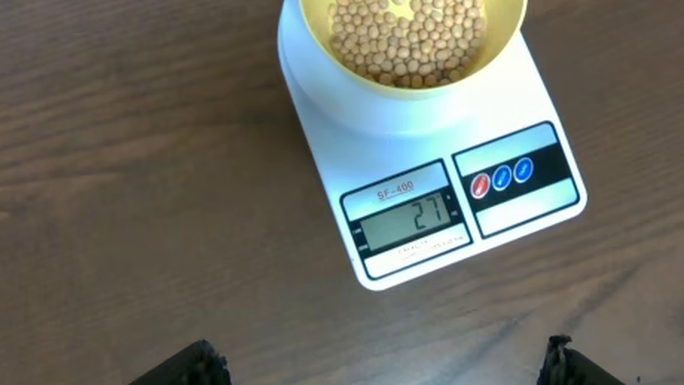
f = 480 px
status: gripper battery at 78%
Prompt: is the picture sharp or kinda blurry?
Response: it's a bit soft, and the small print on the device is hard to read.

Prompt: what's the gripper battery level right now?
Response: the gripper battery is at 78%.

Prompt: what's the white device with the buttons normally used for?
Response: weighing things

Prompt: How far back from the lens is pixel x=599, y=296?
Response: 289 millimetres.

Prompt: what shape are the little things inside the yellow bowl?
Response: small and round

